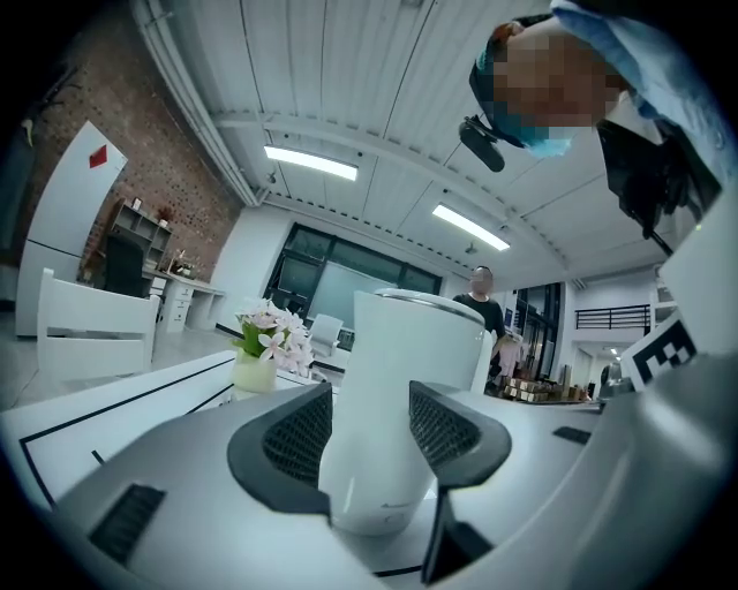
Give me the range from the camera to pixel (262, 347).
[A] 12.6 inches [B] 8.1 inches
A
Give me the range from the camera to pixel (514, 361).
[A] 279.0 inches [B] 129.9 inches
B
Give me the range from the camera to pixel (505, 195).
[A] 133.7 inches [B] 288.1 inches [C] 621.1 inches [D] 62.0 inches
D
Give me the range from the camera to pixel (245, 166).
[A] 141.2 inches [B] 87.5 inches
B
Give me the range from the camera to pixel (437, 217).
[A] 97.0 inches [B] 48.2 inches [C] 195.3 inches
A
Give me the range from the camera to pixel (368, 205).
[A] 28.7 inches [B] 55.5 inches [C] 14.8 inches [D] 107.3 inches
D
